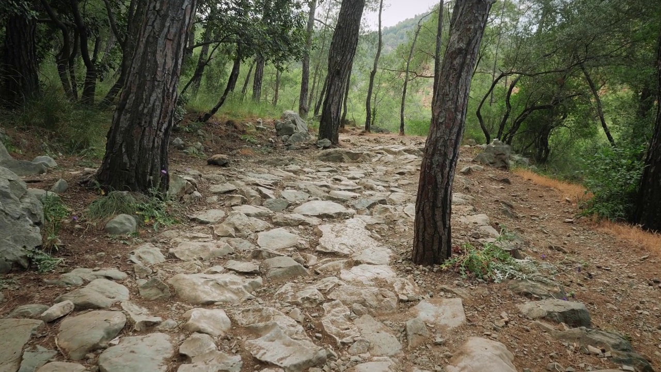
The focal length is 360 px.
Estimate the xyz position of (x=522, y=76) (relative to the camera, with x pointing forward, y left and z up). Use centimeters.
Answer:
(1330, -715, 408)

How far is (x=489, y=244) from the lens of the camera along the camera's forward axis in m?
3.44

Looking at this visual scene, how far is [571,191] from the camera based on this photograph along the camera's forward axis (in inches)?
280

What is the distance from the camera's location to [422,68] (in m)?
18.2

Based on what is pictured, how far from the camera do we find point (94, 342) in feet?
5.98

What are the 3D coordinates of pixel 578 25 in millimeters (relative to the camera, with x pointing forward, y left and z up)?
(11016, -7644, 4956)

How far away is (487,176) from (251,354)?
673 centimetres

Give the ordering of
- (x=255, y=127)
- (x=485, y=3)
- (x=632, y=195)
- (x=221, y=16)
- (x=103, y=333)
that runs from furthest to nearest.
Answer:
(x=255, y=127), (x=221, y=16), (x=632, y=195), (x=485, y=3), (x=103, y=333)

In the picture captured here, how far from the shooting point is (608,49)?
1135 centimetres

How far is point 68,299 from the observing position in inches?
83.6

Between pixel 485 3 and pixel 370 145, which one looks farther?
pixel 370 145

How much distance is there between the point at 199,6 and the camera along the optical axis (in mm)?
6562

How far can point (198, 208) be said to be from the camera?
4.19 metres

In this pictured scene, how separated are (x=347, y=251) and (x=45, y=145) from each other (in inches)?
175

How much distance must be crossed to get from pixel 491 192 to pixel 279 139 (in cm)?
517

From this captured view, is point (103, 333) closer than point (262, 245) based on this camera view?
Yes

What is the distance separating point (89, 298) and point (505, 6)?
69.8 feet

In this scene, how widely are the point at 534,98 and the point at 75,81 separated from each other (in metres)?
14.4

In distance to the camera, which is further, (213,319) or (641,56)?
(641,56)

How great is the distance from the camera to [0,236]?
2.35 meters

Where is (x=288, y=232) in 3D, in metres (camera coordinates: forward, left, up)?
(3.90, 0.46, -0.50)

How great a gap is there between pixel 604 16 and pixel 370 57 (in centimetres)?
1433

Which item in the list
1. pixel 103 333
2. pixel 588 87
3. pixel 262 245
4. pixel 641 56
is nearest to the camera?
pixel 103 333
